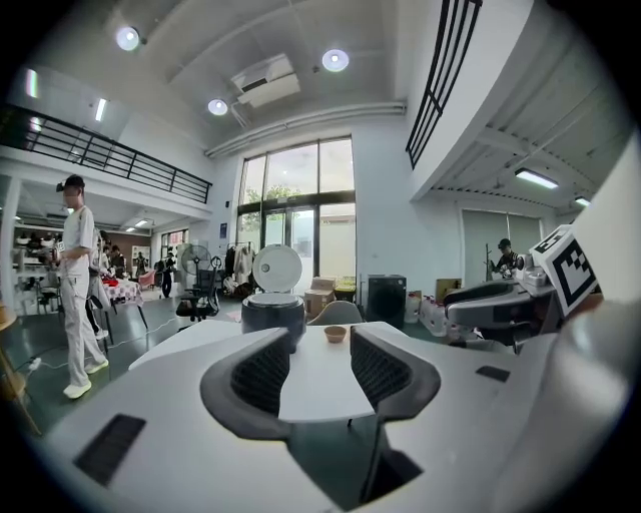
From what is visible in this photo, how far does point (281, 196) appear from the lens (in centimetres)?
431.9

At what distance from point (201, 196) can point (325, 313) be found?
5.913m

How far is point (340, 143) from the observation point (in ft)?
12.980

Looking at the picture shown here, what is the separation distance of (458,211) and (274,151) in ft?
18.733

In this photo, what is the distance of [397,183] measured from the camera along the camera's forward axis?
3.296 metres

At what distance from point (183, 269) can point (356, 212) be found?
5.570 metres

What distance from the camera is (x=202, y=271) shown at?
4151 millimetres

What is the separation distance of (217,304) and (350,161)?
178.47 inches

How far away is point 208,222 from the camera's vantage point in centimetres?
469.3

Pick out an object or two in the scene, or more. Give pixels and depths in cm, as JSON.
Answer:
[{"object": "cooker", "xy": [273, 311], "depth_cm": 60.8}]

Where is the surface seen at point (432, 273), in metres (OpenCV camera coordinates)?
(2.615, 0.414, 3.067)

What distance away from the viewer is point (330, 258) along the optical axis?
3.949m

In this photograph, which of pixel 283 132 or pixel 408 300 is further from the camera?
pixel 283 132

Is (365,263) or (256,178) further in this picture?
(256,178)

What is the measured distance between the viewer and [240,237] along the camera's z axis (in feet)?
15.366

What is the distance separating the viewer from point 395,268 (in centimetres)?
329.9

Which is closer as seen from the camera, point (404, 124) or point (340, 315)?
point (340, 315)

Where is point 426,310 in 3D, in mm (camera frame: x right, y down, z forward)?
(2058, 1060, 2505)
